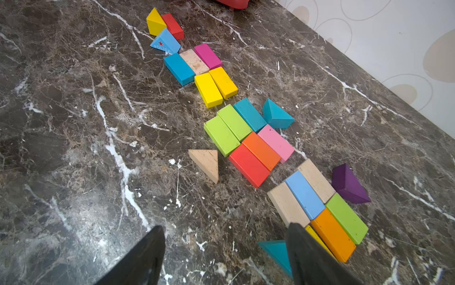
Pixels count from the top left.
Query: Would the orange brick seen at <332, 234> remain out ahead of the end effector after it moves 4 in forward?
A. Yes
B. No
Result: B
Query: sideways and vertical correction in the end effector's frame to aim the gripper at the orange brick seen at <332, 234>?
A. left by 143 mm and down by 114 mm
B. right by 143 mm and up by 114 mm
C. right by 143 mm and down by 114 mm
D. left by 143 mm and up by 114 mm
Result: C
